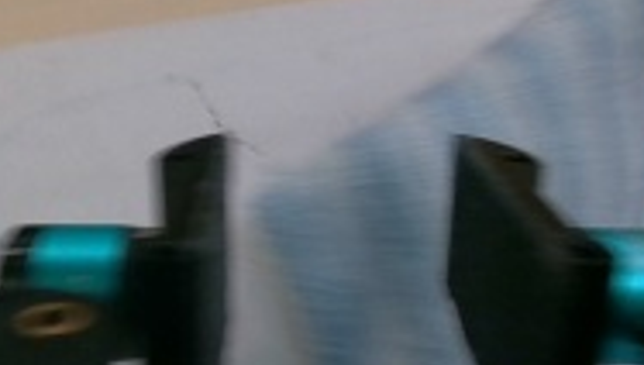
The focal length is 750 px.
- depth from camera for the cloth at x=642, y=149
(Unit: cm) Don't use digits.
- Twenty centimetres
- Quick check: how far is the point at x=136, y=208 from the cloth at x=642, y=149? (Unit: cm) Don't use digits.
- Thirteen centimetres
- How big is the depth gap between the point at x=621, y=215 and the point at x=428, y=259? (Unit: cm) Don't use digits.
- Four centimetres
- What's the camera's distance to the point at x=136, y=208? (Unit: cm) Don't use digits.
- Twenty centimetres
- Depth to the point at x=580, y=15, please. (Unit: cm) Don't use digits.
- Nineteen centimetres
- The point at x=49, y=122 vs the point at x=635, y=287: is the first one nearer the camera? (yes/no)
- No
